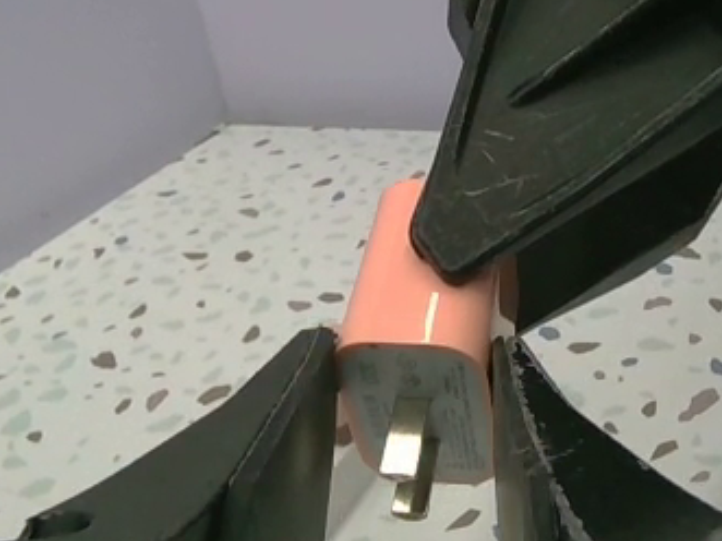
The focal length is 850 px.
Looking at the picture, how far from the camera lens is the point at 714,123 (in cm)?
14.9

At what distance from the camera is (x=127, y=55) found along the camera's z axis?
2.887 ft

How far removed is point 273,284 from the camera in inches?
25.24

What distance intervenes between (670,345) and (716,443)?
0.271ft

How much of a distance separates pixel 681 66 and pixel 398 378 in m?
0.08

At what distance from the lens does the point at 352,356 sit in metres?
0.14

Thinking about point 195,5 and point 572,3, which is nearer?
point 572,3

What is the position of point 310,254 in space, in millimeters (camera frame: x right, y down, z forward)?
(-37, -13, 671)

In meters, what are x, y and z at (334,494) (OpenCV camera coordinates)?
(-0.012, 0.110, 0.431)

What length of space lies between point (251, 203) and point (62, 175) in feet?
0.64

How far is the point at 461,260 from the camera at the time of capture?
14.4 cm

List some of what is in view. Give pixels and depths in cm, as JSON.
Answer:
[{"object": "pink charger", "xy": [422, 310], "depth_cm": 14.2}]

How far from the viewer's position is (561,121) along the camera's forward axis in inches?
5.94

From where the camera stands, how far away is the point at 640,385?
1.511 ft

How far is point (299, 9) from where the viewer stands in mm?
895

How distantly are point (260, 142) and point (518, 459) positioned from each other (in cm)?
83.7

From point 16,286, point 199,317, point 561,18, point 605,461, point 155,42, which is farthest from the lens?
point 155,42

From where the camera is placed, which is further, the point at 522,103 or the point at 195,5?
the point at 195,5
